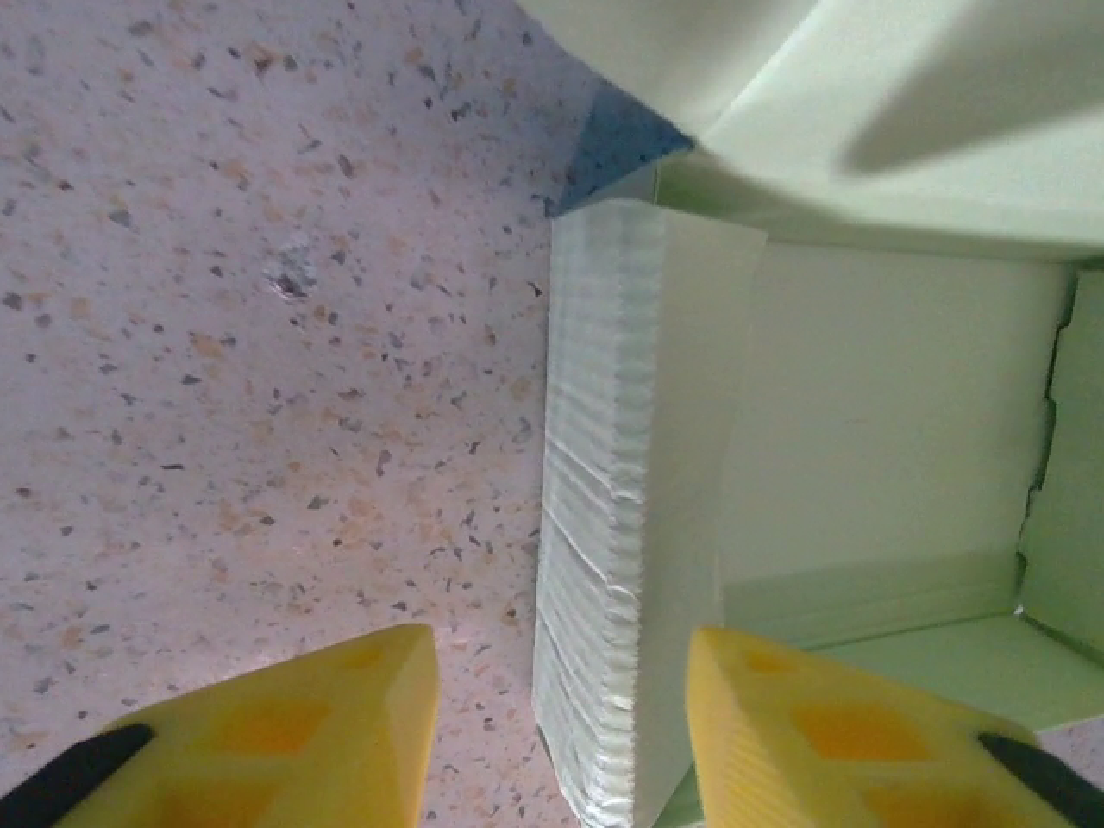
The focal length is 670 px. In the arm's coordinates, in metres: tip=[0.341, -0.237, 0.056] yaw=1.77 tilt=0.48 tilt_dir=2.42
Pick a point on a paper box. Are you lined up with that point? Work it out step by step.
Paper box: at (821, 440)
Going straight down, the gripper lands at: (477, 546)
Error right in the image ≈ 0.083 m
Error up in the image ≈ 0.015 m
Image right, in the arm's axes = (cos(yaw), sin(yaw)) = (cos(1.77), sin(1.77)) = (-0.198, 0.980)
Image up, in the arm's axes = (-sin(yaw), cos(yaw)) = (-0.980, -0.198)
Move = error right * image right + error up * image up = 0.083 * (-0.198, 0.980) + 0.015 * (-0.980, -0.198) = (-0.031, 0.078) m
New position = tip + move = (0.341, -0.237) + (-0.031, 0.078) = (0.310, -0.159) m
Length of the move = sqrt((-0.031)^2 + 0.078^2) = 0.084 m
Lined up (within 0.02 m)? 0.084 >= 0.02, so no
